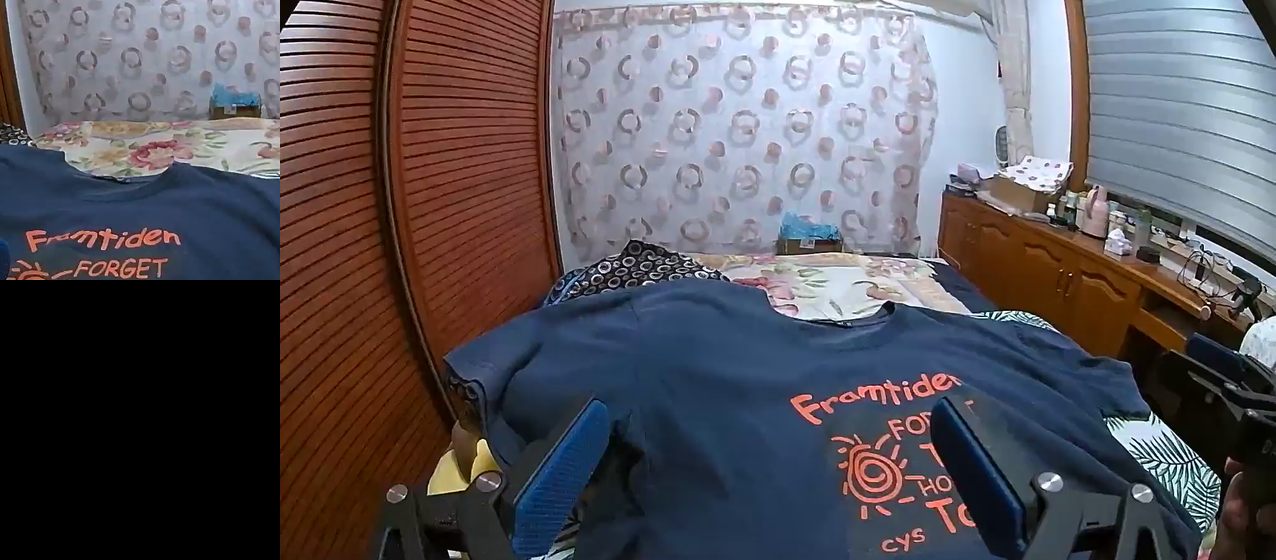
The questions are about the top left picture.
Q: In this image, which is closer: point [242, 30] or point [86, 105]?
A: Pretty sure it's point [242, 30].
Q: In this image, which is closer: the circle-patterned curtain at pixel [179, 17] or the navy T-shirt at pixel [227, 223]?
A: Pretty sure it's the navy T-shirt.
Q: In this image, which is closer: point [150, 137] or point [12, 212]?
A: Pretty sure it's point [12, 212].
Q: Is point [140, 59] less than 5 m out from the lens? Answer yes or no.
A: Yes.
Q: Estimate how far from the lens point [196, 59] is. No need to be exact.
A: It's about 2.1 m away.
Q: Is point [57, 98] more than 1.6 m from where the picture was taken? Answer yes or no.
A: Yes.
